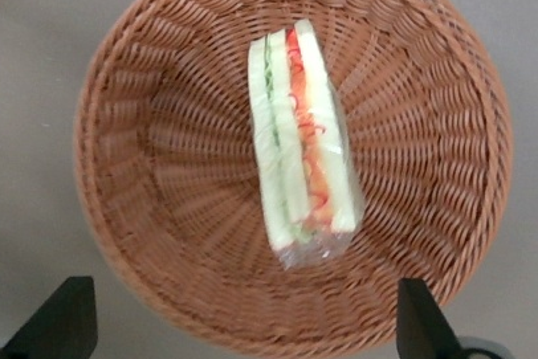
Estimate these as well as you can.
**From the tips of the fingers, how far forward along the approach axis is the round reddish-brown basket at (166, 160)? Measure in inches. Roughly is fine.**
9 in

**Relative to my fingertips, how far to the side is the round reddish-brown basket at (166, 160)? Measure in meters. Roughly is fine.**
left by 0.08 m

